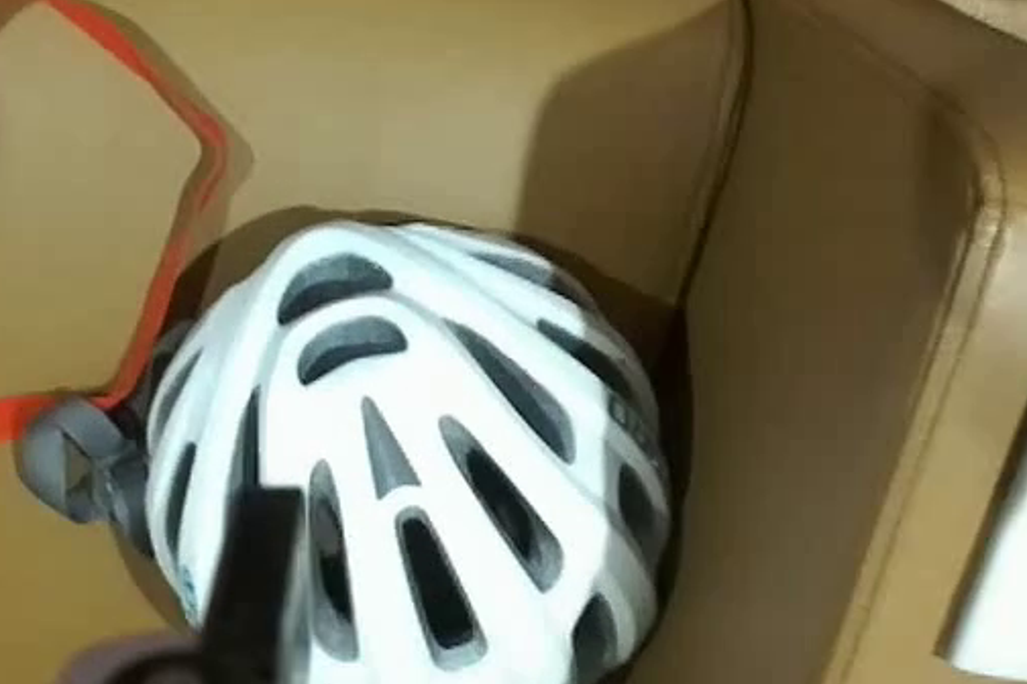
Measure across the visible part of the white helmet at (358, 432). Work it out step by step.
Physical size ≈ 22.0 cm
Edge pixels: (210, 309), (628, 656)
Apparent size = √((628 - 210)² + (656 - 309)²) = 543 px
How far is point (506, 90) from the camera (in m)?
0.613
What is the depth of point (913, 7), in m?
0.604
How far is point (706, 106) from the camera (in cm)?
63.3
